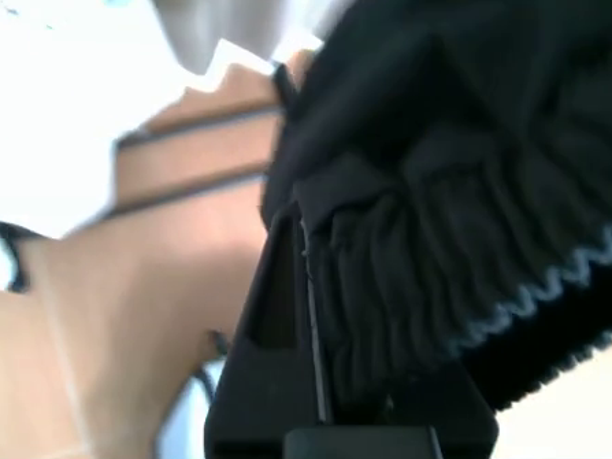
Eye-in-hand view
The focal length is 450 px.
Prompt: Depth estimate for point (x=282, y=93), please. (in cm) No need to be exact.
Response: about 121 centimetres

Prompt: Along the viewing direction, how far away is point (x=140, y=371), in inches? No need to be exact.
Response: about 42 inches

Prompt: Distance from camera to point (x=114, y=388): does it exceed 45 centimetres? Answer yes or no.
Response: yes

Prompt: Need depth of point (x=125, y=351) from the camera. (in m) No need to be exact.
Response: about 1.06 metres

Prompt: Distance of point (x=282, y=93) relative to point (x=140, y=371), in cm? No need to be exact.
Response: about 80 centimetres

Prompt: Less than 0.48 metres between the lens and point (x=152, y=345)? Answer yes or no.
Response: no

